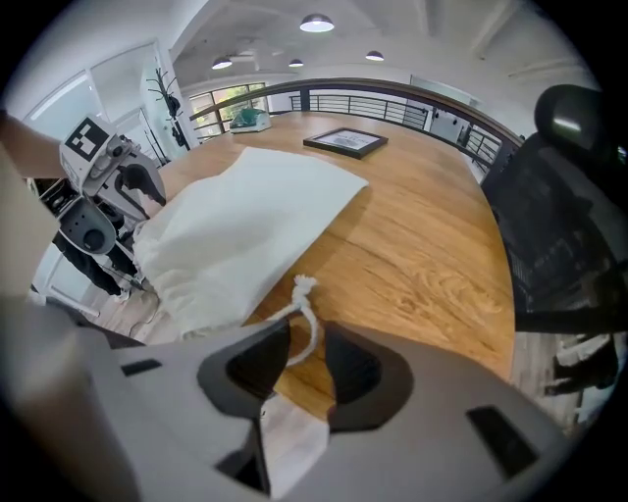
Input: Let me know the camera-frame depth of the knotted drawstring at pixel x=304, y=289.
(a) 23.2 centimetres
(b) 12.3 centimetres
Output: (b)
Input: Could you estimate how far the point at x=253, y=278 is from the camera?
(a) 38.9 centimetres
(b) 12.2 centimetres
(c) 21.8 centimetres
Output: (b)
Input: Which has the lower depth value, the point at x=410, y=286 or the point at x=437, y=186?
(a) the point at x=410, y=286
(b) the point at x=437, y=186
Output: (a)
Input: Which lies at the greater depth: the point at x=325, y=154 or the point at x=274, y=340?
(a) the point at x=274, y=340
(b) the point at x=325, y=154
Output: (b)
